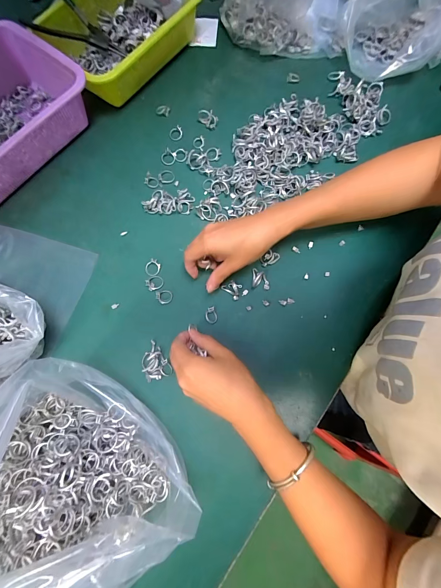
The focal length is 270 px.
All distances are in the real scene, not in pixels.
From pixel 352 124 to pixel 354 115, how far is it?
16mm

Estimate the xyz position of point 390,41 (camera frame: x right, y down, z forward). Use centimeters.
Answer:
(30.0, -44.7, 47.9)

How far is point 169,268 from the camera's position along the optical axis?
0.398 metres

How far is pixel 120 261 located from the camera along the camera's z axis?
0.406 m

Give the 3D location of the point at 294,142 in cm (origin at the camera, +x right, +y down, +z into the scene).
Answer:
(11.5, -23.7, 42.4)

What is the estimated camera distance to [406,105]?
451 mm

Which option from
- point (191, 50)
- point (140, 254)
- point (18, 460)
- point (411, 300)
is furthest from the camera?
point (191, 50)

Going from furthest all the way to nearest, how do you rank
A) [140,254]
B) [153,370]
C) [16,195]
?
[16,195], [140,254], [153,370]

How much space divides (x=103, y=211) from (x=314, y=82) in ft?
1.398

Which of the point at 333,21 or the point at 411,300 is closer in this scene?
the point at 411,300

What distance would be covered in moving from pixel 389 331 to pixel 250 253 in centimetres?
15.8

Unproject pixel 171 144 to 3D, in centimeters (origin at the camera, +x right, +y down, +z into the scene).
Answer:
(-8.2, -25.1, 45.6)

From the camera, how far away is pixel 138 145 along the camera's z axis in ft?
1.507

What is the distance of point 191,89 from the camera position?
49.4 cm

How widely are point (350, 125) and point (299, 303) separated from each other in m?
0.312

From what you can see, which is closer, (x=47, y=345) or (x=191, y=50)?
(x=47, y=345)

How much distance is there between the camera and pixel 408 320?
0.225 meters

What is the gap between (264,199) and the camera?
413mm

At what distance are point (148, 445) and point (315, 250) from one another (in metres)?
0.329

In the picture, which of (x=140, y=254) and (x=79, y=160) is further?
(x=79, y=160)

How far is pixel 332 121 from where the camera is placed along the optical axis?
43.0 cm

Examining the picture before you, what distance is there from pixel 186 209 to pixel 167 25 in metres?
0.310

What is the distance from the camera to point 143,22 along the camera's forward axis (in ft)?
1.691
